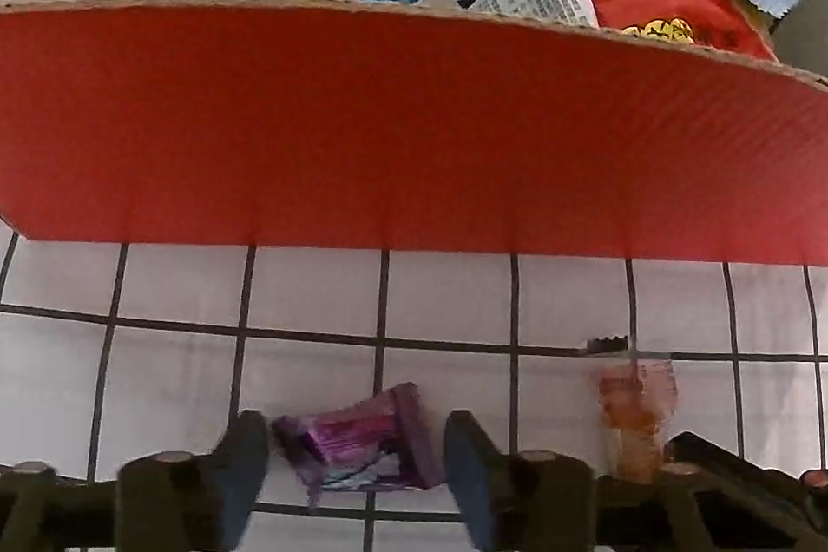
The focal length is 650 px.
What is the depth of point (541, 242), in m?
0.179
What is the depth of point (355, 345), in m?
0.179
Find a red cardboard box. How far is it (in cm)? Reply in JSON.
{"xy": [210, 121], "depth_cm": 11.6}
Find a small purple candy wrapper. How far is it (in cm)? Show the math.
Pixel: (369, 446)
Edge pixels: (295, 469), (428, 432)
Size in pixels = sqrt((428 - 295)**2 + (469 - 432)**2) = 138 px
Real size ~ 3.6 cm
Distance from the camera = focal length * real size / size in pixels = 650 * 3.6 / 138 = 17.0 cm
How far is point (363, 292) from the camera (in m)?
0.184
